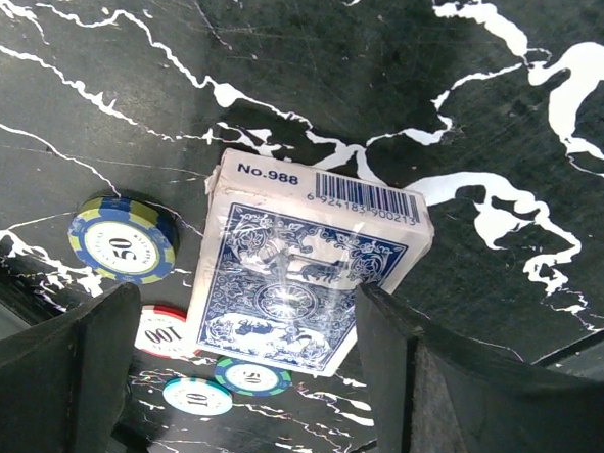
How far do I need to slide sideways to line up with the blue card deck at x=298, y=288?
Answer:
right: 0.7 inches
